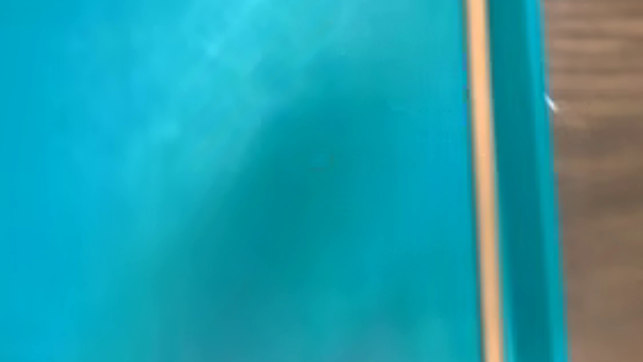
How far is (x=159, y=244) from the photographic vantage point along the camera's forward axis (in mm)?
265

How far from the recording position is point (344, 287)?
0.877 feet

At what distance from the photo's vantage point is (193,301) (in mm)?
268

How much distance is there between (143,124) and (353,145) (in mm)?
68

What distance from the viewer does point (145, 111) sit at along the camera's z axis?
10.19 inches

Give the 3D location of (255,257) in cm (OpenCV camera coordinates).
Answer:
(-2.1, 2.6, 26.6)

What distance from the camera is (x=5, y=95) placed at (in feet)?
0.846

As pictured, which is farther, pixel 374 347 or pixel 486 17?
pixel 374 347

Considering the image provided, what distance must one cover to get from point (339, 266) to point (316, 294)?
0.012m

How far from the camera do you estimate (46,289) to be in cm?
26.6

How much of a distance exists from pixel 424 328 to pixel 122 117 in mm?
125

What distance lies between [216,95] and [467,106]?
8.5 cm

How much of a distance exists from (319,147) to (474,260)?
69mm

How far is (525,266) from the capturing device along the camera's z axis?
26.2cm

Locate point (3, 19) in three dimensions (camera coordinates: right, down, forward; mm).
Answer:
(-97, -51, 255)

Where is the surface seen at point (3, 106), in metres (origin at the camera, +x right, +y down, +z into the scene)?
(-0.097, -0.024, 0.258)

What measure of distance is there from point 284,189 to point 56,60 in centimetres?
8.2

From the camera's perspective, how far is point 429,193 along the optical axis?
263 mm

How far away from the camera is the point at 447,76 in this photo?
257 mm
